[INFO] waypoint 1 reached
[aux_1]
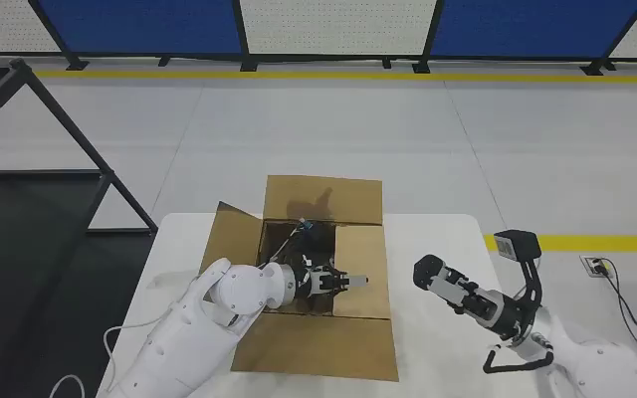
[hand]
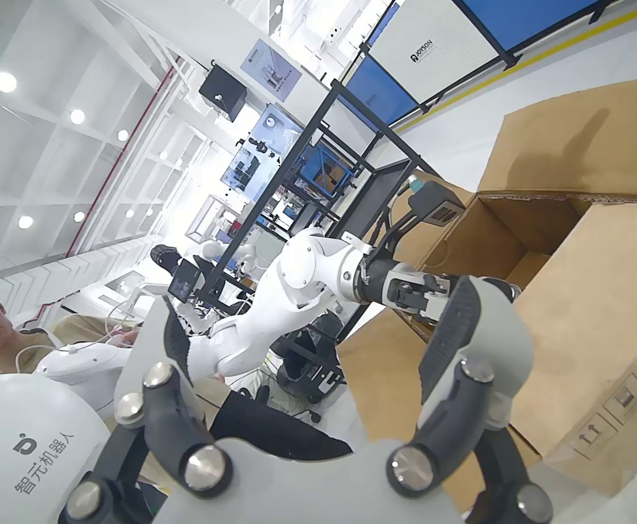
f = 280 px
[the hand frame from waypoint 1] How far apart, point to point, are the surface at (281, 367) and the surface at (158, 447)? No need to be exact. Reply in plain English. As the crow flies, the surface at (281, 367) to the surface at (158, 447) is 172 centimeters.
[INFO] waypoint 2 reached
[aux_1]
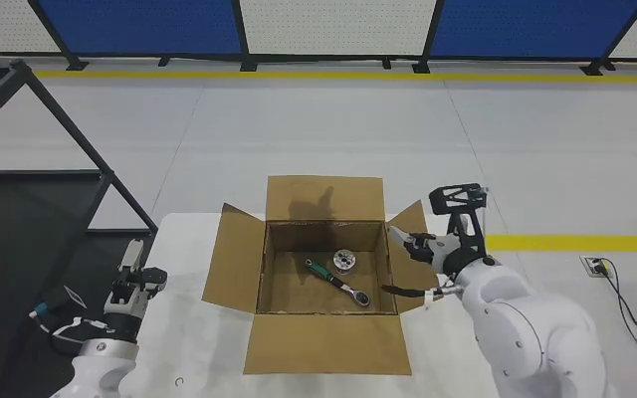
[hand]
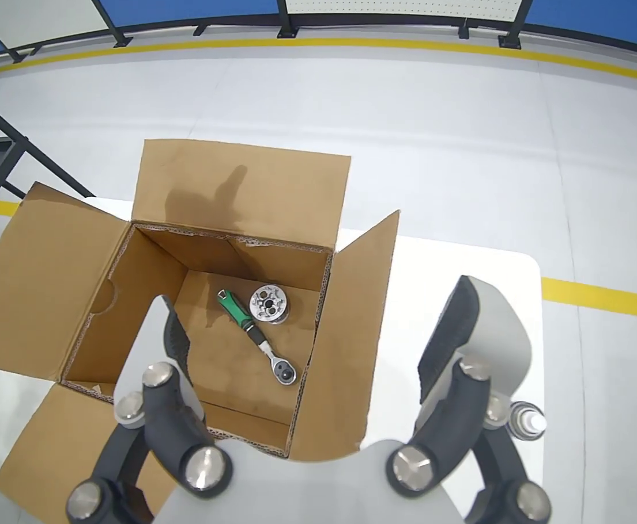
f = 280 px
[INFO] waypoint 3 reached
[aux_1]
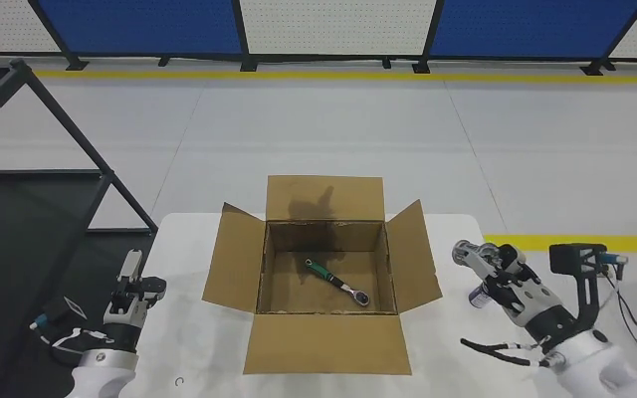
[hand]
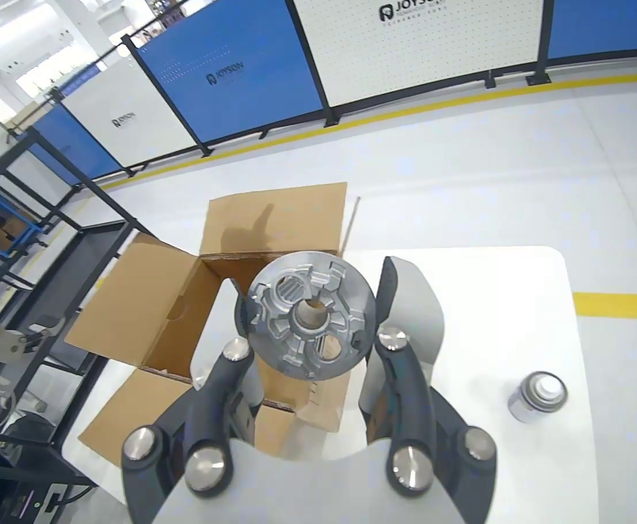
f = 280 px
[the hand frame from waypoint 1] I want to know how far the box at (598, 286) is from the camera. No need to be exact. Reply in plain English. The box at (598, 286) lies at roughly 22 centimeters from the camera.
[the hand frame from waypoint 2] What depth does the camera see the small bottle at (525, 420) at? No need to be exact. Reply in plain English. The small bottle at (525, 420) is at a depth of 30 centimeters.
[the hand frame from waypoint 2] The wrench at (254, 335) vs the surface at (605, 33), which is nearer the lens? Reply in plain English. Of the wrench at (254, 335) and the surface at (605, 33), the shallower in depth is the wrench at (254, 335).
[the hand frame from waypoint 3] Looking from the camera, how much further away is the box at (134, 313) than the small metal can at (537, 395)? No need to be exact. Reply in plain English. Subtracting the depth of the small metal can at (537, 395) from that of the box at (134, 313) gives 19 centimeters.
